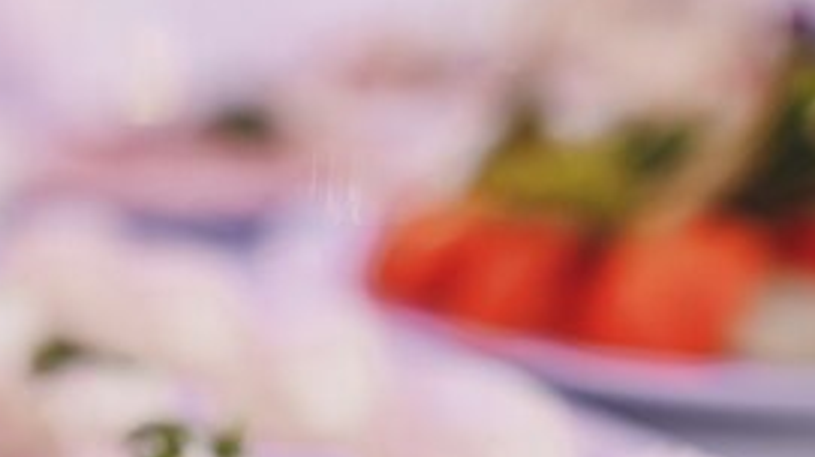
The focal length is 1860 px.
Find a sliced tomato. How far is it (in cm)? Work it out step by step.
Location: (672, 287)
Opposite edges: (563, 329), (768, 254)
Span in pixels = √((768 − 563)² + (329 − 254)²) = 218 px
Physical span ≈ 6.5 cm
Distance from the camera = focal length × physical span ÷ span in pixels = 1860 × 6.5 ÷ 218 = 55.5 cm
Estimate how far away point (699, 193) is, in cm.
61.4
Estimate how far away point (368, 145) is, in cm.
78.5
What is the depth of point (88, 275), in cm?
55.7
